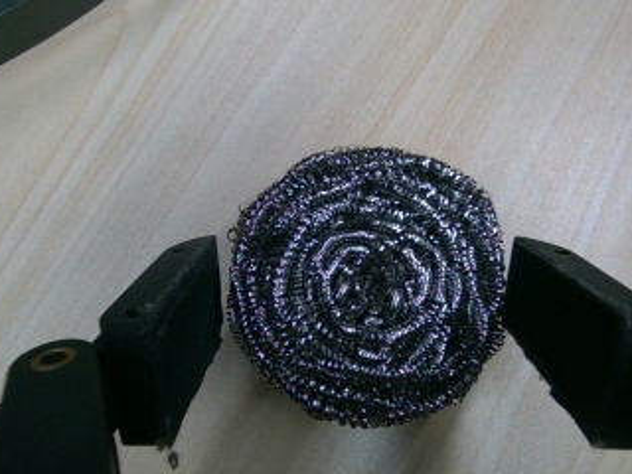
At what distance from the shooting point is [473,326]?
0.266 ft

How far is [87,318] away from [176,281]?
0.198ft

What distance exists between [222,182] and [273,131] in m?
0.021

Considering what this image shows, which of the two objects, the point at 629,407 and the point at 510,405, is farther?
the point at 510,405

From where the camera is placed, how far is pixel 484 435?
0.113m

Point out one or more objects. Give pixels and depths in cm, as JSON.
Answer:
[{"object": "steel-wool scourer", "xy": [366, 287], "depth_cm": 8.0}, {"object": "counter", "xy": [599, 119], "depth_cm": 12.6}]

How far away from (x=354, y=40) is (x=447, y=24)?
29mm

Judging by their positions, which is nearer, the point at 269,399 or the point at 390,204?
the point at 390,204

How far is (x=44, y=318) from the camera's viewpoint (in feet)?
0.387

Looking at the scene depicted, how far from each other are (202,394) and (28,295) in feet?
0.181

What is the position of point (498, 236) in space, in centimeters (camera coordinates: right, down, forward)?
(3.6, 0.0, 8.4)

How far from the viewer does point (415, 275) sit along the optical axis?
80 mm

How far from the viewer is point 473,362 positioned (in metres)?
0.081

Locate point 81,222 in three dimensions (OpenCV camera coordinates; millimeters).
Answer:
(-66, -4, 122)

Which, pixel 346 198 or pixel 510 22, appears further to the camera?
pixel 510 22

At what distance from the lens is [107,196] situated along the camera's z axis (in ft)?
0.404

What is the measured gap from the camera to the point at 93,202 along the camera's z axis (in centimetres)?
12.3

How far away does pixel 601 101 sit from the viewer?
12.7 centimetres
